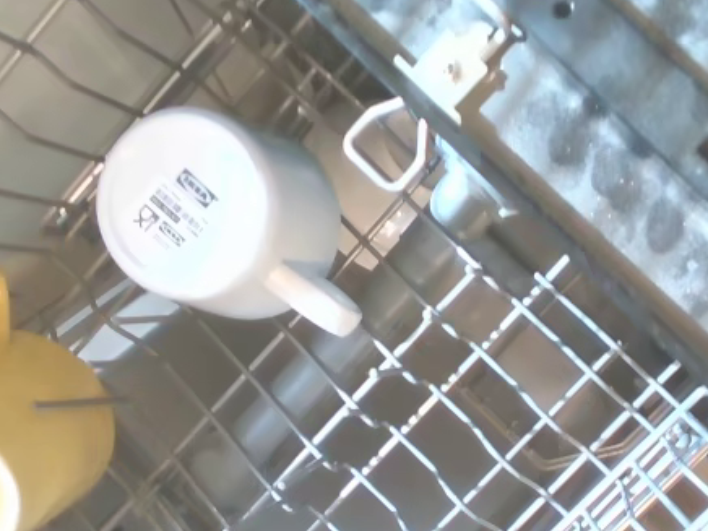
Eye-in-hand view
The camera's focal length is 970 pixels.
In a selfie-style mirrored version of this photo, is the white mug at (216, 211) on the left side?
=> No.
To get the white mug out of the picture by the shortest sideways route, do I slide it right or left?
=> Left.
